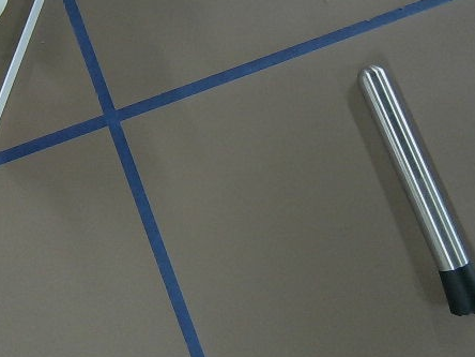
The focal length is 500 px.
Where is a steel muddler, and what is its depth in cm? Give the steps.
Location: (423, 190)
Edges: (374, 65), (474, 313)
Size in pixels = sqrt((474 - 374)^2 + (313 - 65)^2) = 267 px
Actual size ≈ 21.4 cm
Depth = focal length * actual size / size in pixels = 500 * 21.4 / 267 = 40.1 cm
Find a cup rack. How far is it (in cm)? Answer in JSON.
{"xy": [23, 47], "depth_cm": 40.6}
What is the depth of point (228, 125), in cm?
41.3
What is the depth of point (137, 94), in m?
0.411
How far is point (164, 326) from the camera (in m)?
0.387
